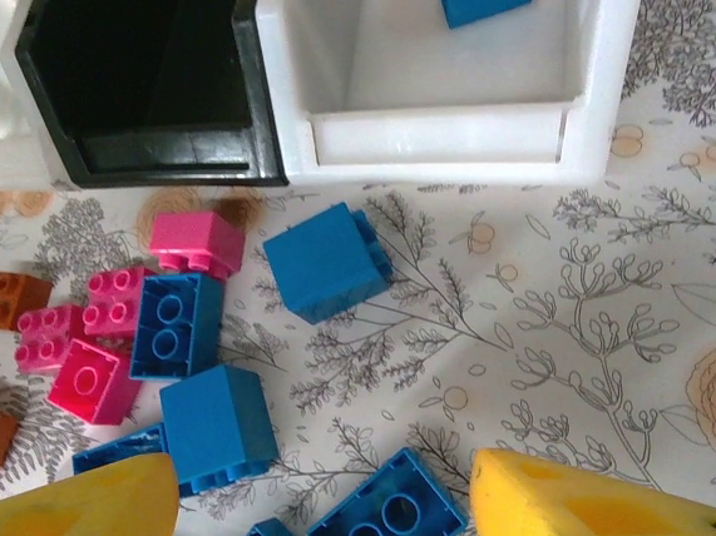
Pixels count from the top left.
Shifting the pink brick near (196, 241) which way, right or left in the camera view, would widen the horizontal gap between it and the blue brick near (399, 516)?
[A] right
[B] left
B

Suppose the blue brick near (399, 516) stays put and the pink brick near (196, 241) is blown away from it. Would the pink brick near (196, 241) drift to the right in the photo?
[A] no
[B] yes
A

